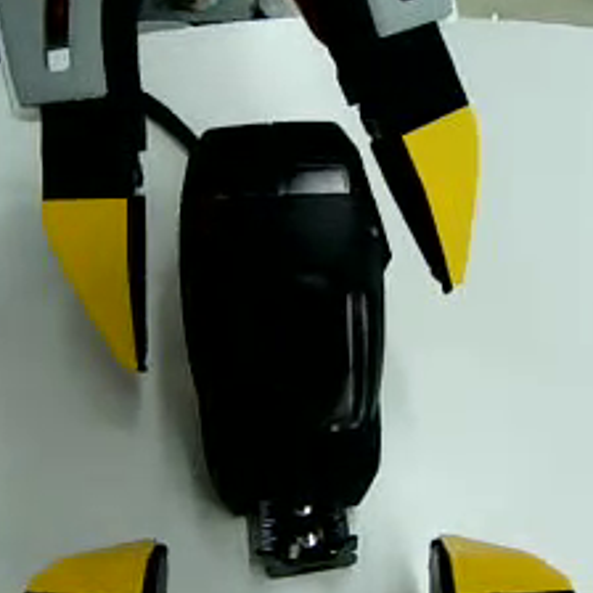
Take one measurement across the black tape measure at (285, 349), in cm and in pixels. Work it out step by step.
True size ~ 4.3 cm
Edges: (189, 349), (382, 349)
Apparent size = 382 - 189 = 193 px
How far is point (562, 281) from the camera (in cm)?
21.3
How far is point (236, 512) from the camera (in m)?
0.143
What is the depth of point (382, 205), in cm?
24.6
